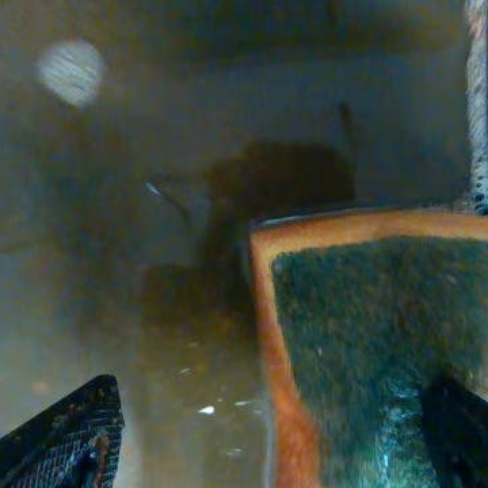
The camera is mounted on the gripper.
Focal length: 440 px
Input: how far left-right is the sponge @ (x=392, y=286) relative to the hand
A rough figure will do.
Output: Right 2 cm
